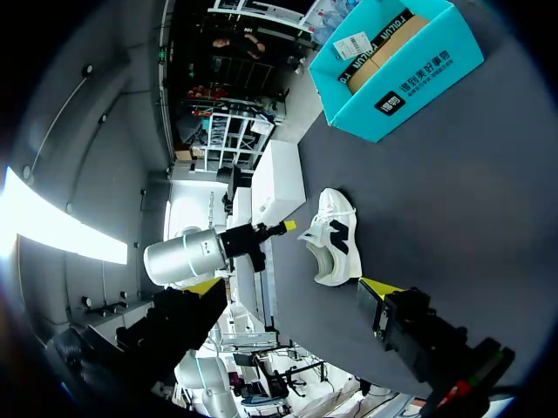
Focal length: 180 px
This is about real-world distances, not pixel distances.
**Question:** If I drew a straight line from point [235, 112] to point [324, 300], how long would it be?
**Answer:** 3536 millimeters.

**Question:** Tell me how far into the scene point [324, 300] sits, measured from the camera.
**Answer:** 604 millimeters.

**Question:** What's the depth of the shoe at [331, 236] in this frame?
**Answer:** 470 millimeters.

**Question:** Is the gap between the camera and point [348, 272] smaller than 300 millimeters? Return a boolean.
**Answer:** False

